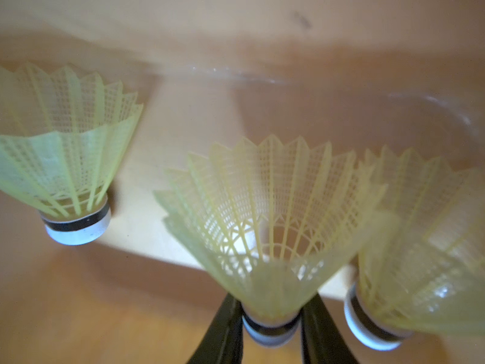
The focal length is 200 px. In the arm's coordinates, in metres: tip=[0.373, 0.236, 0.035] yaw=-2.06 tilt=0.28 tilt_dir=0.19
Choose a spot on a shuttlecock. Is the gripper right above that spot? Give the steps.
Shuttlecock: at (59, 120)
Spot straight below the gripper: (278, 266)
Gap right in the image ~ -0.117 m
Gap up in the image ~ 0.074 m
Image right, in the arm's axes = (cos(yaw), sin(yaw)) = (cos(-2.06), sin(-2.06)) = (-0.470, -0.883)
Image up, in the arm's axes = (-sin(yaw), cos(yaw)) = (0.883, -0.470)
Move = gap right * image right + gap up * image up = -0.117 * (-0.470, -0.883) + 0.074 * (0.883, -0.470) = (0.120, 0.069) m
Goal = tip + move = (0.373, 0.236) + (0.120, 0.069) = (0.493, 0.305) m
Distance to move = sqrt(0.120**2 + 0.069**2) = 0.138 m
Lined up (within 0.02 m)? 0.138 >= 0.02, so no
